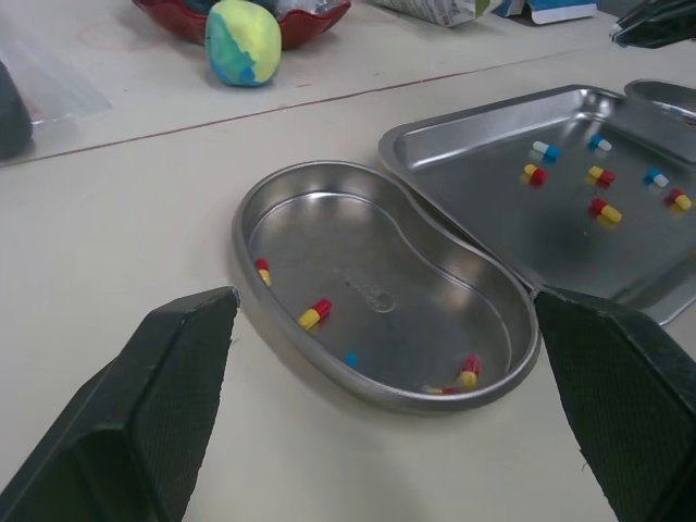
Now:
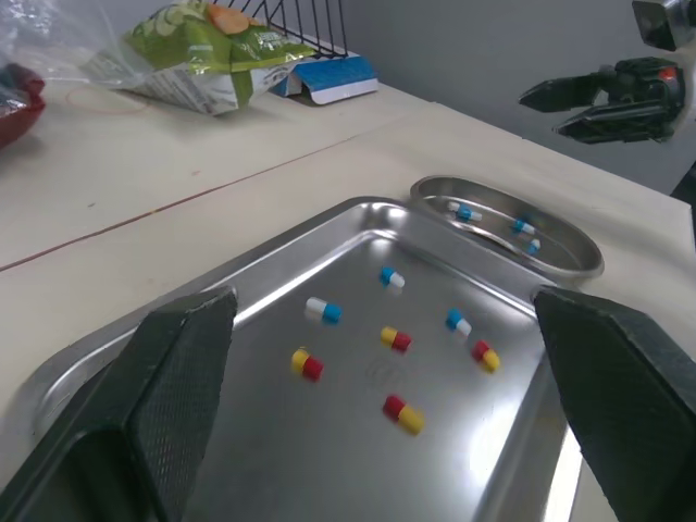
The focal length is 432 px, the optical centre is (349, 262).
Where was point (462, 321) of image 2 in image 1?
[660, 175]
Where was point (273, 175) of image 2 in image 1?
[500, 70]
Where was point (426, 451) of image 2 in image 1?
[620, 233]
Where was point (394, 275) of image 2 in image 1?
[602, 142]
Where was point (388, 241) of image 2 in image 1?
[598, 122]
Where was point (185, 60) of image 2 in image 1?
out of view
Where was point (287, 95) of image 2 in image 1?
[508, 15]
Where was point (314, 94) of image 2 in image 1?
[535, 13]
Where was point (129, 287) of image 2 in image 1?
[413, 117]
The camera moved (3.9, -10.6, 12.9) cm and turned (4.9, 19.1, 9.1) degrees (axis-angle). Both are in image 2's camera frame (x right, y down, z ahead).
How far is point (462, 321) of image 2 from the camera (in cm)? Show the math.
In image 1: (660, 175)
Lens distortion: small
With the camera's turn undone = (660, 175) rotated by (-4.9, -19.1, -9.1) degrees = (464, 193)
Parallax in y = 193 − 321 = -128 px
Pixels from centre = 193 − 262 = -69 px
Depth = (focal length × move down − pixels from centre × move ahead) ÷ parallax = (432 × (-10.6) − (-69) × 12.9) ÷ (-128) = (-4579.2 − (-890.1)) ÷ (-128) = -3689.1 ÷ (-128) = 28.8 cm
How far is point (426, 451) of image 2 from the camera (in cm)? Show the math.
In image 1: (620, 233)
Lens distortion: small
With the camera's turn undone = (620, 233) rotated by (-4.9, -19.1, -9.1) degrees = (444, 245)
Parallax in y = 245 − 451 = -206 px
Pixels from centre = 245 − 262 = -17 px
Depth = (focal length × move down − pixels from centre × move ahead) ÷ parallax = (432 × (-10.6) − (-17) × 12.9) ÷ (-206) = (-4579.2 − (-219.3)) ÷ (-206) = -4359.9 ÷ (-206) = 21.2 cm
